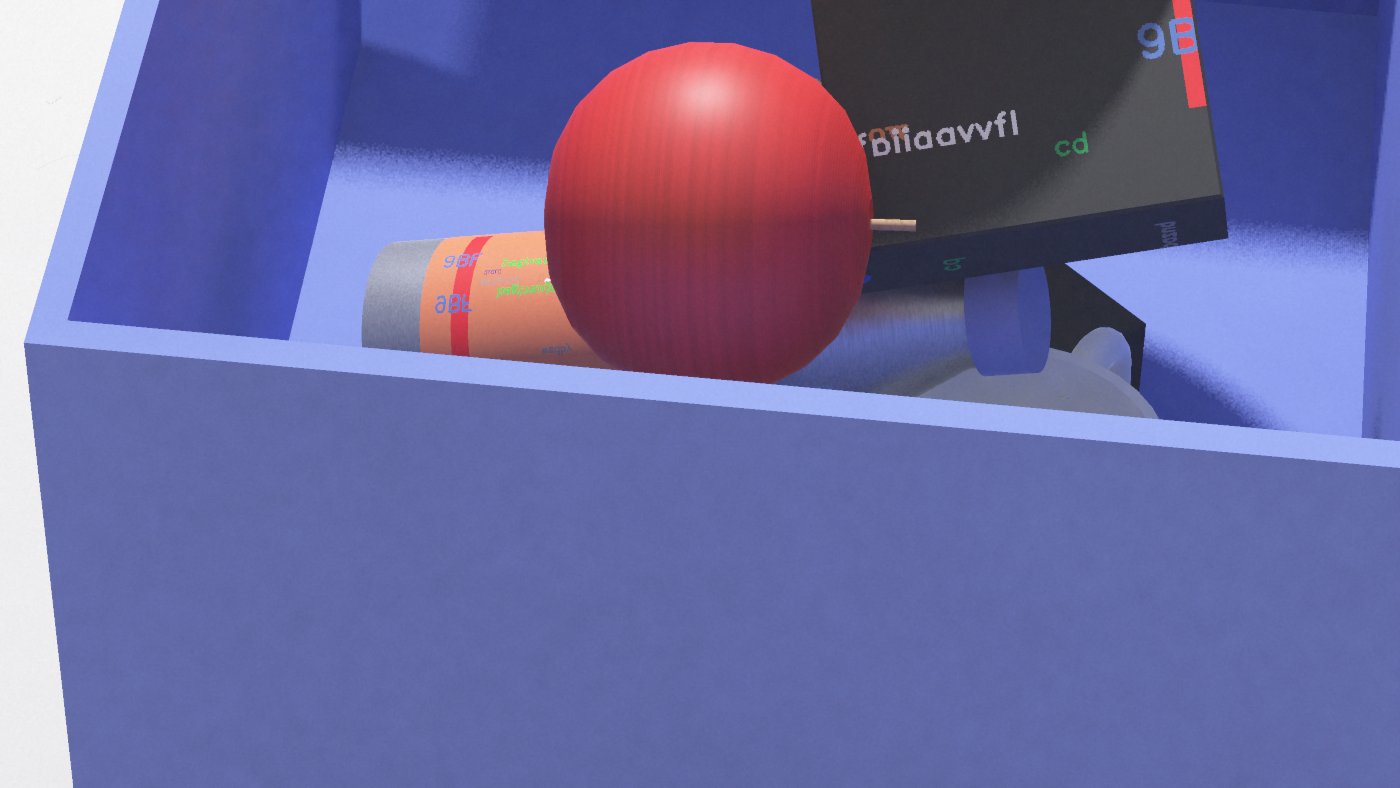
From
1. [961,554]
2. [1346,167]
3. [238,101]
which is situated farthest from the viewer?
[1346,167]

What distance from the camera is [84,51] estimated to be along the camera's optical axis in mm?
1477

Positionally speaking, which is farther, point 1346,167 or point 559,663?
point 1346,167

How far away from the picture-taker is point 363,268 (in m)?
1.412

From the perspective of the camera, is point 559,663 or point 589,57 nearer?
point 559,663

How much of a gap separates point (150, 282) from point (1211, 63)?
0.405 m

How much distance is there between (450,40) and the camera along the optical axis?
1.478 metres

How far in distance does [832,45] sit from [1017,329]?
0.259 ft

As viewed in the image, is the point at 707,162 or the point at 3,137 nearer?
the point at 707,162

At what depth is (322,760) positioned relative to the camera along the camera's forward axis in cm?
116.6

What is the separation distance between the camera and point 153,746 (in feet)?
3.835

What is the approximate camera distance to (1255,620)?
3.604 feet

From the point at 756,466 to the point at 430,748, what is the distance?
0.399ft

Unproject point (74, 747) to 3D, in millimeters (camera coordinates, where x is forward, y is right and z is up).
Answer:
(1172, -140, -79)

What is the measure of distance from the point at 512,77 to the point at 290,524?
1.231 feet

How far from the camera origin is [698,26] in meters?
1.483

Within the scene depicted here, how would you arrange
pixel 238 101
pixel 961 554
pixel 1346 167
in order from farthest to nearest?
pixel 1346 167, pixel 238 101, pixel 961 554

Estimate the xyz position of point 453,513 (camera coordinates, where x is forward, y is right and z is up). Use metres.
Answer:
(1.104, -0.052, -0.025)

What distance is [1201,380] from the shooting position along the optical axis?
138.6cm

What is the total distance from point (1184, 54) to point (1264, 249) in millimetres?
229

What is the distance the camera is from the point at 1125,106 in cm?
119.7

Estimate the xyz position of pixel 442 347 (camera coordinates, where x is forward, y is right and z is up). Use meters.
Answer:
(1.248, -0.061, 0.011)

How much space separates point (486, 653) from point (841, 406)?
111 millimetres
